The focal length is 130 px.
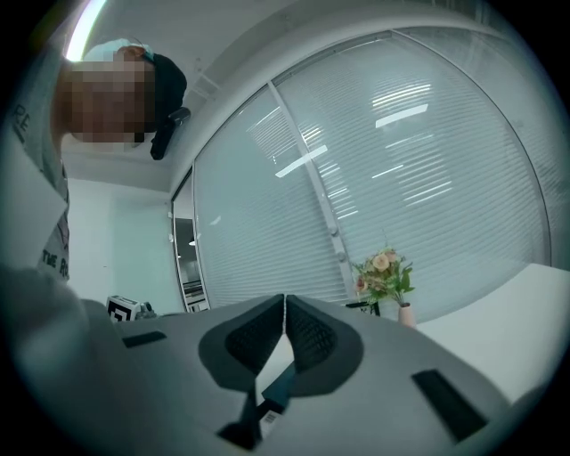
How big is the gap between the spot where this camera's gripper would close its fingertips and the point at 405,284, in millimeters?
385

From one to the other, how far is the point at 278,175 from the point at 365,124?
0.449 m

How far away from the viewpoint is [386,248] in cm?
39.0

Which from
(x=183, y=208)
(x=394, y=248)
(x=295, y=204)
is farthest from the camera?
(x=183, y=208)

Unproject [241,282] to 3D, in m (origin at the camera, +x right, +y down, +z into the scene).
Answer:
(-0.268, 0.321, 0.735)

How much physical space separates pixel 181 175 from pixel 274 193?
1.509 meters

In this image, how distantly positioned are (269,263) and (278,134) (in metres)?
0.684

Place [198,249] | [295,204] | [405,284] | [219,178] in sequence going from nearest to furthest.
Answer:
[405,284] < [295,204] < [219,178] < [198,249]

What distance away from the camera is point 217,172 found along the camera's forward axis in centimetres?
90.3

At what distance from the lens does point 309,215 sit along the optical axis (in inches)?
21.44

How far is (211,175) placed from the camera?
0.951 m

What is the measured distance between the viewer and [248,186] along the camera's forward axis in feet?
2.380

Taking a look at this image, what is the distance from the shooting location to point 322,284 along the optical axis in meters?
0.506

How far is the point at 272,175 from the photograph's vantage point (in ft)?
2.127

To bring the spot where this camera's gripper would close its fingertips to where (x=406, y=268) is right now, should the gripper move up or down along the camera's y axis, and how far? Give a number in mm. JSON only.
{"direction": "down", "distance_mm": 59}

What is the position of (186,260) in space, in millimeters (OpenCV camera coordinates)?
(-2990, 958, 3381)

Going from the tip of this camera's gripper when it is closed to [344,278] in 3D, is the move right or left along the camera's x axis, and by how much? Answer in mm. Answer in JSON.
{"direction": "right", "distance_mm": 212}

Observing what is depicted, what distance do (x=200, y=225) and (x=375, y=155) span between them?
121.9 cm

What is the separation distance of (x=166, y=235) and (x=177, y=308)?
0.960 meters

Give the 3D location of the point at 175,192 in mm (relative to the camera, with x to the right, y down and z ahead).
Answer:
(-1504, -479, 1475)

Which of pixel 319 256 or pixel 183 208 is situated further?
pixel 183 208

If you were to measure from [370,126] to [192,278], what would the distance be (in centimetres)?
478.2

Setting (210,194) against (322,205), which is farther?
(210,194)

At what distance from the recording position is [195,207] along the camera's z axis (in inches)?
41.87

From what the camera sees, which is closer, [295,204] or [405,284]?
[405,284]

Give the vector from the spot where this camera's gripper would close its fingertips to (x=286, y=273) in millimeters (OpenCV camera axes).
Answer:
(2, 154, 484)

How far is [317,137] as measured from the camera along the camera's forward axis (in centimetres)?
52.6
